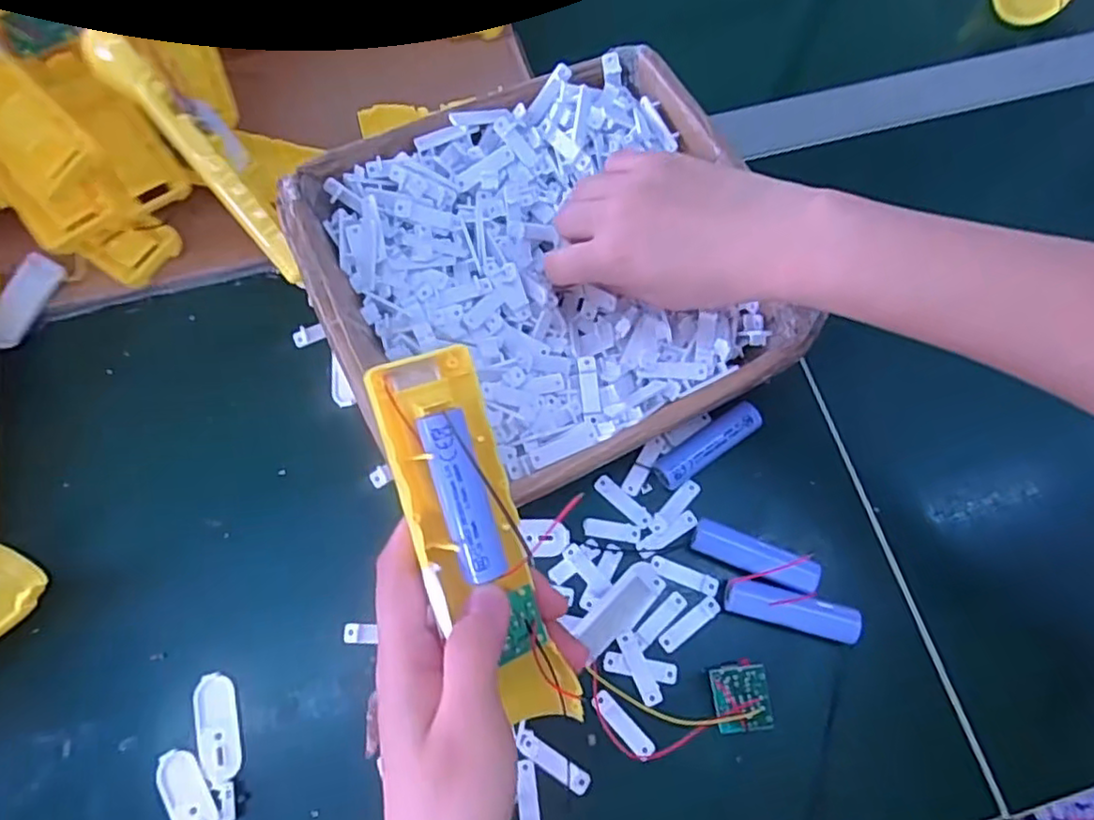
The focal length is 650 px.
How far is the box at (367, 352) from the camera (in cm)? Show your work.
Opposite edges: (342, 370), (740, 162)
Actual size ≈ 24.7 cm
Size in the image = sqrt((740 - 342)^2 + (370 - 162)^2) = 449 px
Distance = focal length * actual size / size in the image = 650 * 24.7 / 449 = 35.8 cm
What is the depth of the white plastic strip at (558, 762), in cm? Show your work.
Opposite edges: (517, 735), (588, 790)
Actual size ≈ 4.4 cm
Size in the image = sqrt((588 - 517)^2 + (790 - 735)^2) = 90 px
Distance = focal length * actual size / size in the image = 650 * 4.4 / 90 = 31.8 cm
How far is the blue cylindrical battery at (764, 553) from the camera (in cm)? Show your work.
Opposite edges: (694, 533), (819, 583)
Actual size ≈ 7.2 cm
Size in the image = sqrt((819 - 694)^2 + (583 - 533)^2) = 135 px
Distance = focal length * actual size / size in the image = 650 * 7.2 / 135 = 34.7 cm
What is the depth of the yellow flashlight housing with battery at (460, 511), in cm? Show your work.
Opposite edges: (411, 359), (529, 720)
Actual size ≈ 14.8 cm
Size in the image = sqrt((529 - 411)^2 + (720 - 359)^2) = 380 px
Distance = focal length * actual size / size in the image = 650 * 14.8 / 380 = 25.3 cm
